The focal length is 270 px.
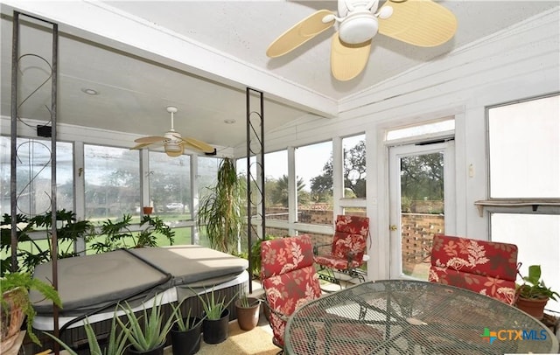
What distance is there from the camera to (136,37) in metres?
2.20

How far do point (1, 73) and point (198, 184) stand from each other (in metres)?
3.64

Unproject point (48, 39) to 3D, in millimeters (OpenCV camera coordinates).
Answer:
(-2079, -1238, 2393)

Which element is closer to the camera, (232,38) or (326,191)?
(232,38)

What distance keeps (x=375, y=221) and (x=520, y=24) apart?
2.57m

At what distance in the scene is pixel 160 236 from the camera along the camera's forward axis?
5.50m

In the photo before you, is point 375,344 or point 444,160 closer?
point 375,344

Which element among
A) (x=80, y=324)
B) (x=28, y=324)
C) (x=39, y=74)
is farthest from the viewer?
(x=39, y=74)

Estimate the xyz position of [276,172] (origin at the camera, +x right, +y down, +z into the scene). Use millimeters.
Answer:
(-82, -101, 5566)

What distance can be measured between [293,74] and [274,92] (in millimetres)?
330

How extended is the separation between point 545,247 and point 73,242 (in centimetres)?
620

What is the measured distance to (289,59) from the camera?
9.85 ft

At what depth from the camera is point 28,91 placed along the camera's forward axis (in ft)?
10.5

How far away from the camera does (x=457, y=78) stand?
2.99m

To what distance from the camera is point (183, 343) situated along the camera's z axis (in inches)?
86.9

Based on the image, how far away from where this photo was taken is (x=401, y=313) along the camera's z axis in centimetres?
145

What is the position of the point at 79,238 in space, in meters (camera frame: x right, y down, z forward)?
(-3.30, 1.00, 4.38)

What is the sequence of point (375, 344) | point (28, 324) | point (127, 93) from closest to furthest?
point (375, 344) → point (28, 324) → point (127, 93)

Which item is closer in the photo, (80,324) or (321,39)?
(80,324)

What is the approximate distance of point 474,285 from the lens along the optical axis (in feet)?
6.03

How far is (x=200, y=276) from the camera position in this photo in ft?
8.86

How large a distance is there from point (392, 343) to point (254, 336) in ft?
5.90

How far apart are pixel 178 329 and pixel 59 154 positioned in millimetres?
3875
